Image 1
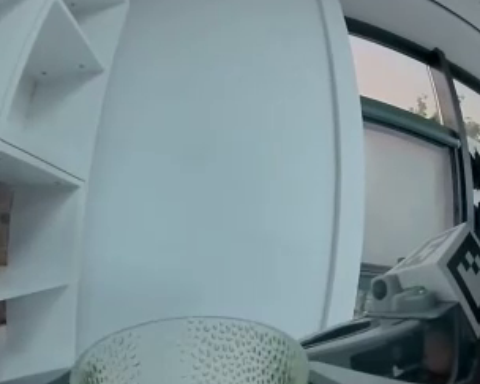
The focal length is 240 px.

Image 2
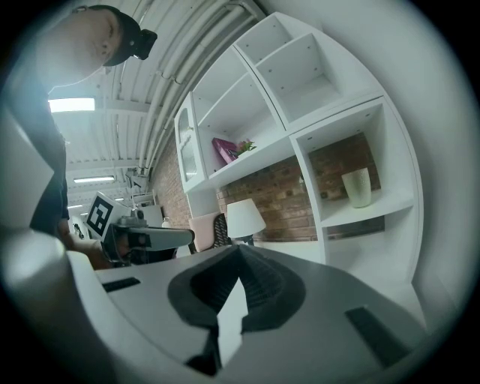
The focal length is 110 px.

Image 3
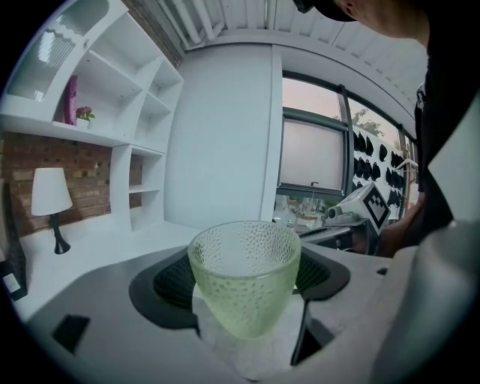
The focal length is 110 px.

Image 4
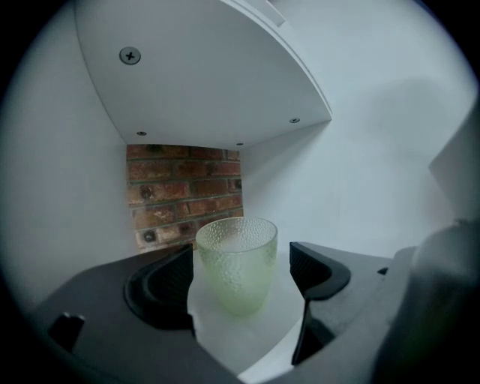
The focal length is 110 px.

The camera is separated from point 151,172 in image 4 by 0.24 m.
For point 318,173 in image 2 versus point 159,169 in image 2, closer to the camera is point 318,173 in image 2.
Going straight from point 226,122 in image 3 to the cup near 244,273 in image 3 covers 0.95 m.
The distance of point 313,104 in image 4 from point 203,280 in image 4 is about 0.28 m.
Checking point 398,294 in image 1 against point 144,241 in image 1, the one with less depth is point 398,294 in image 1.
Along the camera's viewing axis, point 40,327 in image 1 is 0.40 m out.
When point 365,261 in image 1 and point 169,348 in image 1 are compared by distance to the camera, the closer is point 169,348 in image 1.
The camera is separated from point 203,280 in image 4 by 0.14 m.
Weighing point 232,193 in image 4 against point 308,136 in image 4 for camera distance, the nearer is point 308,136 in image 4.
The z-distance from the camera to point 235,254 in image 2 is 0.10 m.
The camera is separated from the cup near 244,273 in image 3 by 0.10 m.
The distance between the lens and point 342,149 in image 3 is 1.05 m.
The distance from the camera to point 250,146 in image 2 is 0.56 m.
